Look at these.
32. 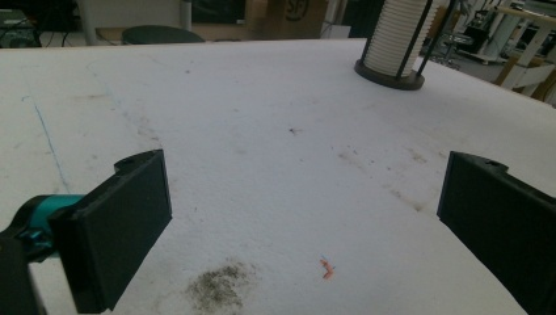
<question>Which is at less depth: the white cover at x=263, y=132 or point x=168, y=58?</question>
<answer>the white cover at x=263, y=132</answer>
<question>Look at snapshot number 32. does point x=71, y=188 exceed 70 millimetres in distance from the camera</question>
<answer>yep</answer>
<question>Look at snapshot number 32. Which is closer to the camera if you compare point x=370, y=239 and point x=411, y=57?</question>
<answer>point x=370, y=239</answer>
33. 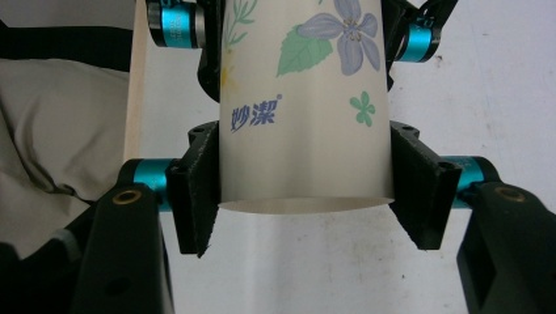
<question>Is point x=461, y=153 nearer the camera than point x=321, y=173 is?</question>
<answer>nope</answer>
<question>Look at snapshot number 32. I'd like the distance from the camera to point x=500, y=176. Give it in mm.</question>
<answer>approximately 79 millimetres</answer>
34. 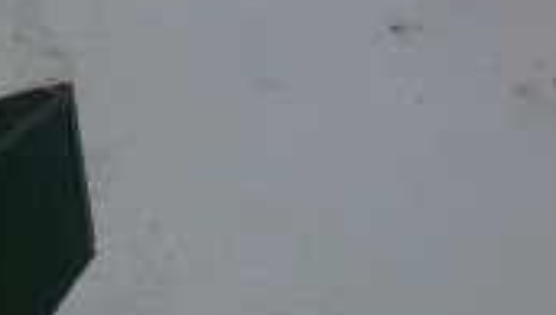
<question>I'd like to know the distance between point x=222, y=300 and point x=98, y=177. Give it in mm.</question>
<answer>approximately 48 millimetres</answer>
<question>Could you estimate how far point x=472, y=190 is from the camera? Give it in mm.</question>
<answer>approximately 188 millimetres</answer>
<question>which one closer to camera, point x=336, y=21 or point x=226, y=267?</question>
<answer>point x=226, y=267</answer>
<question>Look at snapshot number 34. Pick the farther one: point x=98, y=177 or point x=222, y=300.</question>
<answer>point x=98, y=177</answer>
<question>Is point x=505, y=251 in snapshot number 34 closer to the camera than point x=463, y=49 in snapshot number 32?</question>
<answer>yep</answer>
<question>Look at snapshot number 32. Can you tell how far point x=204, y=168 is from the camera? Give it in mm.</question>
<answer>approximately 194 millimetres</answer>
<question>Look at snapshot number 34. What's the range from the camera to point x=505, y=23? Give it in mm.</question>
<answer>approximately 261 millimetres</answer>
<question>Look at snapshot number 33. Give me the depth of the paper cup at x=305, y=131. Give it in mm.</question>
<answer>approximately 63 millimetres</answer>
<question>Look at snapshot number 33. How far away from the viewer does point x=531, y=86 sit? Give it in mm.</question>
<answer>approximately 263 millimetres</answer>
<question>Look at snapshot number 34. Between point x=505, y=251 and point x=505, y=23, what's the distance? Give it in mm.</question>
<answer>approximately 120 millimetres</answer>
